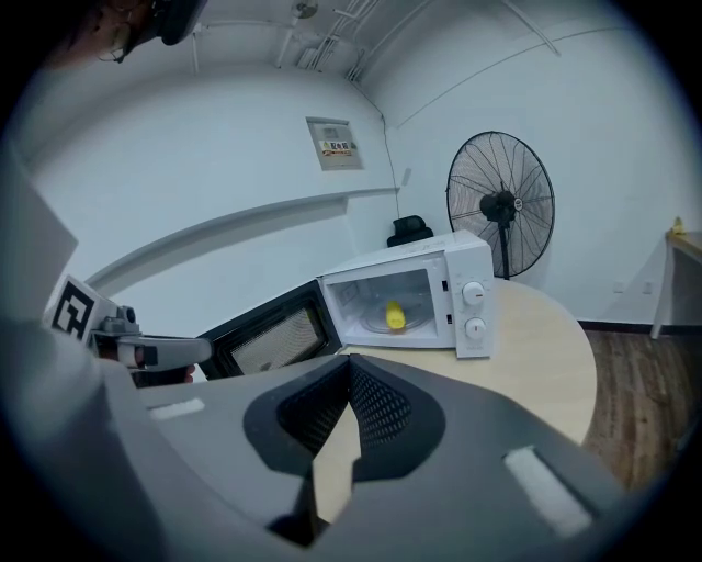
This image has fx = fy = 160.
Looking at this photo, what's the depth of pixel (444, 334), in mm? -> 348 mm
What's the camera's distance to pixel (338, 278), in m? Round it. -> 0.45 m
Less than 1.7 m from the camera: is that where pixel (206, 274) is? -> yep
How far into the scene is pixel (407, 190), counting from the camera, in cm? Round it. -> 159 cm
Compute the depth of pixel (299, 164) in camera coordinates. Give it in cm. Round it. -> 107 cm
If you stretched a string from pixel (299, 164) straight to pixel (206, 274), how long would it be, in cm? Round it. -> 103 cm
